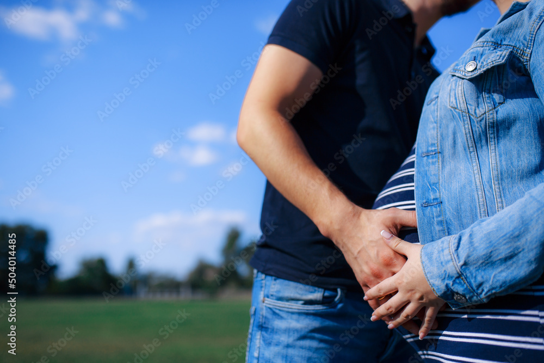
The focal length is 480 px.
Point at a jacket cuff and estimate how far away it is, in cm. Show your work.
Pixel: (446, 274)
Edge pixels: (430, 242), (464, 306)
Size in pixels = √((464 − 430)² + (306 − 242)²) = 72 px
True size ≈ 10.5 cm
Distance = focal length × true size / size in pixels = 480 × 10.5 / 72 = 70.0 cm
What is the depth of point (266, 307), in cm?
101.7
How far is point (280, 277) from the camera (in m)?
1.01
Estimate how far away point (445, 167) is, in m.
0.77
